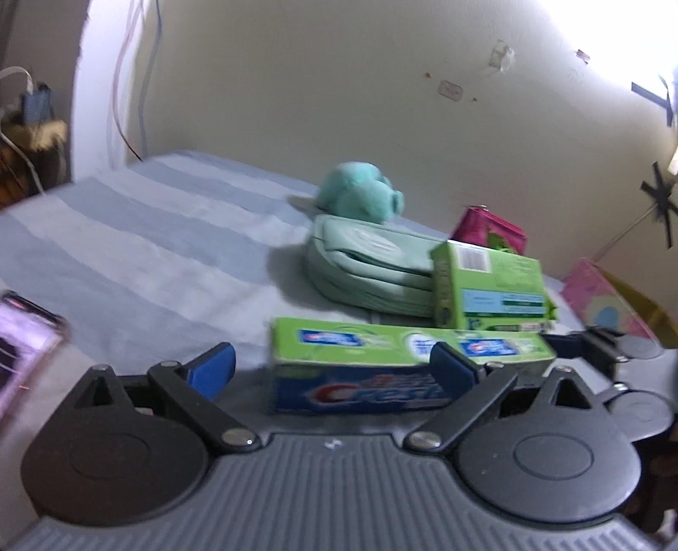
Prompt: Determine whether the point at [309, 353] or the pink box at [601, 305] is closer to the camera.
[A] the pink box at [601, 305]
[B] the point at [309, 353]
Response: [B]

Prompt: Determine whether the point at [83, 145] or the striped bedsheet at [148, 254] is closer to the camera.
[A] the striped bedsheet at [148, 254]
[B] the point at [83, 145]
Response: [A]

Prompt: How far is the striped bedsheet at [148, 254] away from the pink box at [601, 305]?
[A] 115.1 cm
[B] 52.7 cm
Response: [B]

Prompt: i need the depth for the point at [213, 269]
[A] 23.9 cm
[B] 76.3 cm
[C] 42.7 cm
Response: [A]

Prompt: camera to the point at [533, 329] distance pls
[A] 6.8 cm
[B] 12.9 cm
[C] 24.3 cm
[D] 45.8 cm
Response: [C]

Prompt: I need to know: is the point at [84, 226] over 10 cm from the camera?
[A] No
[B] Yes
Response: [B]

